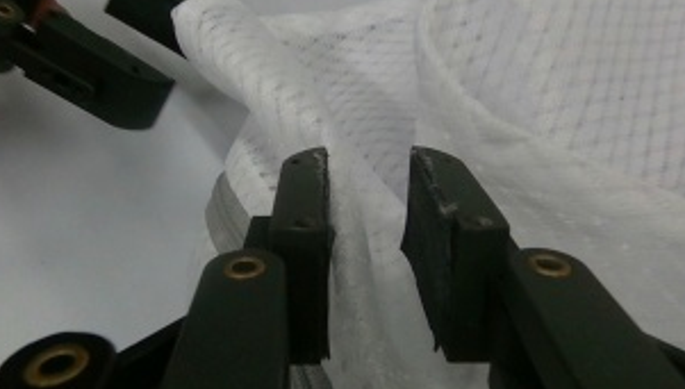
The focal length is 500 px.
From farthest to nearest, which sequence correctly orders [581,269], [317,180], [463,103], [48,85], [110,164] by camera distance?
[110,164], [463,103], [48,85], [317,180], [581,269]

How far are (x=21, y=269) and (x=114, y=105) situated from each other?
0.092 meters

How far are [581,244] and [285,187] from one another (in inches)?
4.18

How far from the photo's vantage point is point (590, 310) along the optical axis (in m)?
0.061

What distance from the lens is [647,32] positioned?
17.9 centimetres

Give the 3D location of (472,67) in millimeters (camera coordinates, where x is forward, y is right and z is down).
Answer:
(177, 47, -46)

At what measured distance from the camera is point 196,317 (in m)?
0.060

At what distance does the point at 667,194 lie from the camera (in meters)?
0.151

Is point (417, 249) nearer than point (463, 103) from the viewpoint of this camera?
Yes

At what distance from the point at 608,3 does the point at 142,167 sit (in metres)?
0.193

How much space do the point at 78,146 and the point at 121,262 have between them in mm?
65

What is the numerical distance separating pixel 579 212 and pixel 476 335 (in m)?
0.096

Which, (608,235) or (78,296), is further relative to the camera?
(78,296)

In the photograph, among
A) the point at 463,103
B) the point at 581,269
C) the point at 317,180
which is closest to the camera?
the point at 581,269

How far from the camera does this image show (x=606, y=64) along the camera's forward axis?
174 millimetres

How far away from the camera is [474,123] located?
168 mm

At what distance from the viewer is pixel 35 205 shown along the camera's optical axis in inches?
8.10

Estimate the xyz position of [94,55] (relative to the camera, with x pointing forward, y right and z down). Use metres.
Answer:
(0.138, -0.071, -0.040)

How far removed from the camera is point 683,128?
164mm

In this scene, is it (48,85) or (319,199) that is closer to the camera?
(319,199)

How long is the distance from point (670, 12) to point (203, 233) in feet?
0.630

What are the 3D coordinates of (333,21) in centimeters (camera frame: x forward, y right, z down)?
(21.4, -0.4, -7.6)

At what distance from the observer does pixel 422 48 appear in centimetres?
17.9
